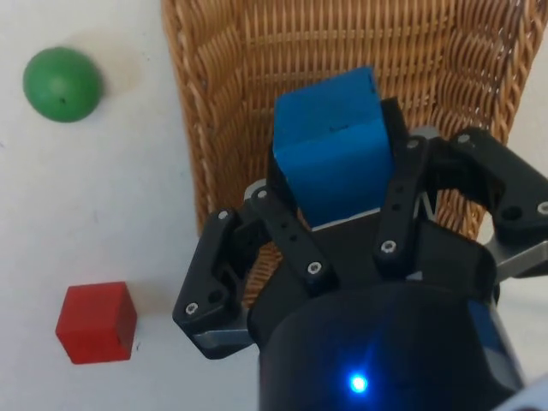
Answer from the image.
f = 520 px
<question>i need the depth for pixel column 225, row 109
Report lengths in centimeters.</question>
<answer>That's 31.4 centimeters.</answer>
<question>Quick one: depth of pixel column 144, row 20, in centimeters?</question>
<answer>31.8 centimeters or so.</answer>
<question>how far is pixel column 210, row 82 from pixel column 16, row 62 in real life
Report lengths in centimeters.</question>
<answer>My estimate is 13.5 centimeters.</answer>
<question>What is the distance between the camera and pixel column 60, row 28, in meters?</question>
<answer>Roughly 0.318 meters.</answer>
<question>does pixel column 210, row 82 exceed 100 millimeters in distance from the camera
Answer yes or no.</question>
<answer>yes</answer>
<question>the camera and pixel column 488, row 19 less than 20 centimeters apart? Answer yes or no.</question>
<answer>no</answer>
